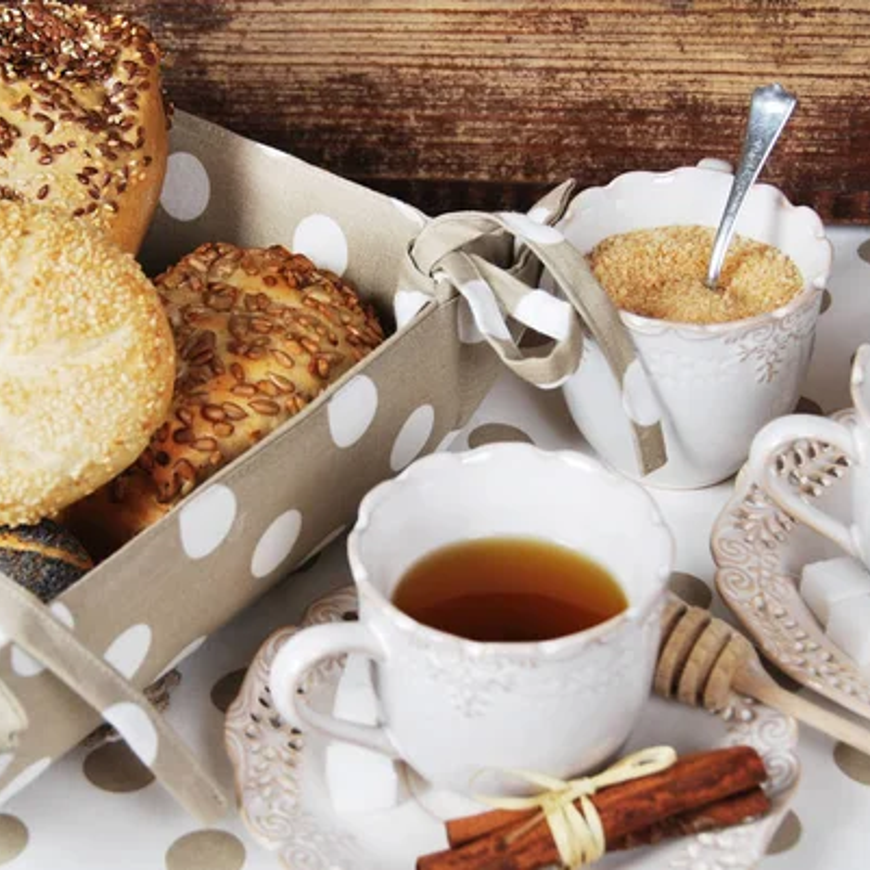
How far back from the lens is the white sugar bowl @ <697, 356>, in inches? 28.5 in
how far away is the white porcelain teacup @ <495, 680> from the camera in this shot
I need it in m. 0.605 m
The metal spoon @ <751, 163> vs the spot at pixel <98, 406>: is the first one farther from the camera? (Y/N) Y
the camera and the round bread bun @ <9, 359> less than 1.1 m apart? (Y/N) Y
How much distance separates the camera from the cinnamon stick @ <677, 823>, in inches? 24.5 in
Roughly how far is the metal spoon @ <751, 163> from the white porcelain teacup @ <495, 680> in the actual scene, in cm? 23.6 cm
